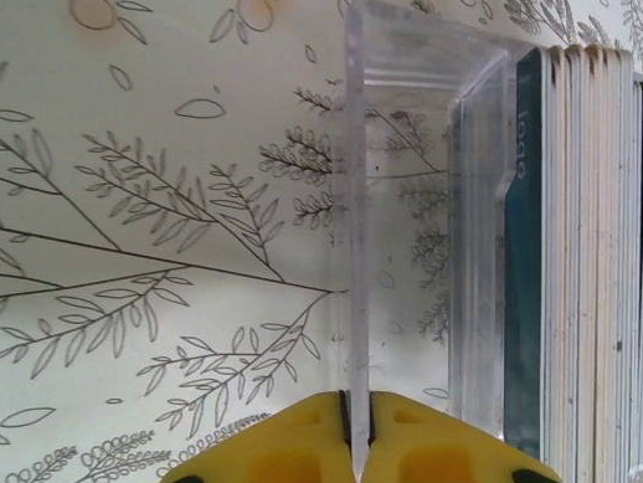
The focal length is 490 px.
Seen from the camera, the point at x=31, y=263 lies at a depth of 10.3cm.
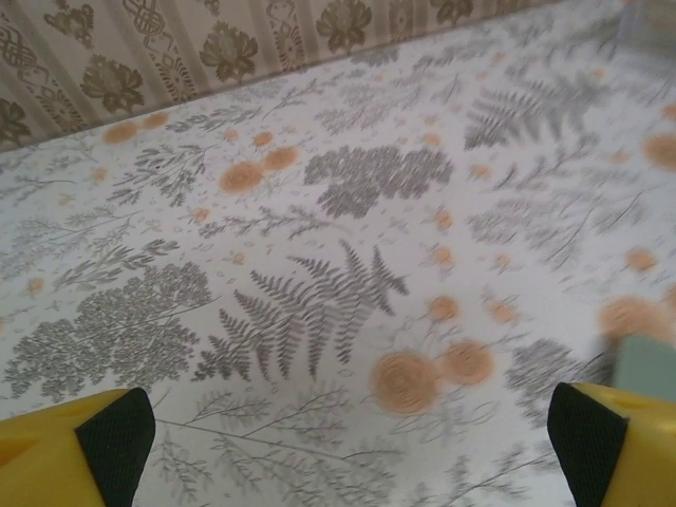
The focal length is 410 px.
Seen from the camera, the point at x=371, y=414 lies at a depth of 24.4cm.
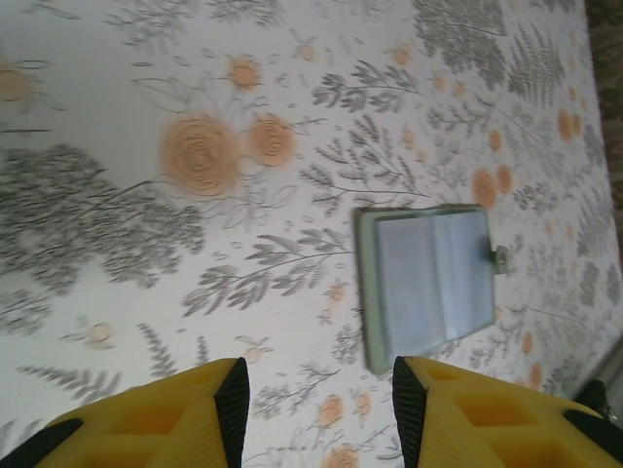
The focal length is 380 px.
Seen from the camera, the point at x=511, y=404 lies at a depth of 6.7cm.
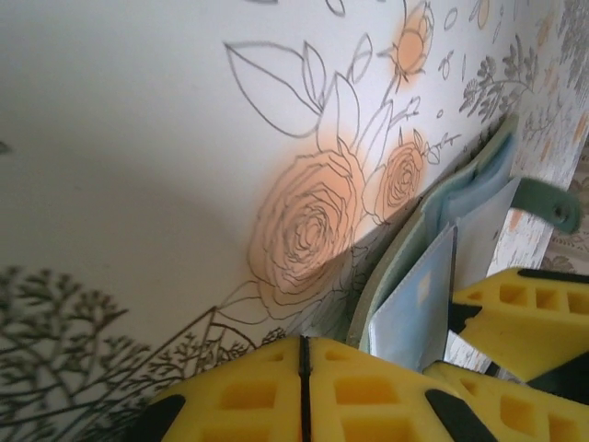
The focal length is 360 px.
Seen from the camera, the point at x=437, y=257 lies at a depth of 11.7cm.
